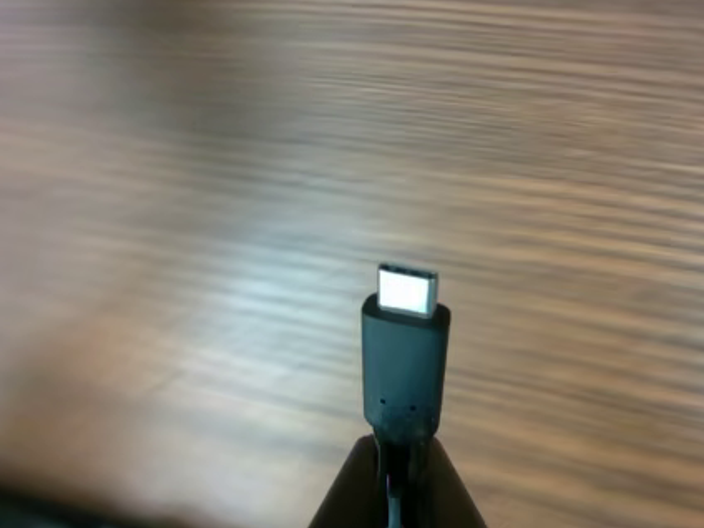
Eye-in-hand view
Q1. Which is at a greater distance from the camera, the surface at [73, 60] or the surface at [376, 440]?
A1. It would be the surface at [73, 60].

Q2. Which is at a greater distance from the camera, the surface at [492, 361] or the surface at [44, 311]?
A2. It would be the surface at [44, 311].

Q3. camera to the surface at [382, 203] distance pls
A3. About 17.5 cm.

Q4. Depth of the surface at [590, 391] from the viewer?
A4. Roughly 17.8 cm.

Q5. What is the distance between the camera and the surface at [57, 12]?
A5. That's 18.7 cm.

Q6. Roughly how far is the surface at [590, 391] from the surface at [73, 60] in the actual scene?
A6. Just about 21.1 cm.

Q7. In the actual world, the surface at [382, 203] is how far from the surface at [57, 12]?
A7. Straight line: 12.6 cm.

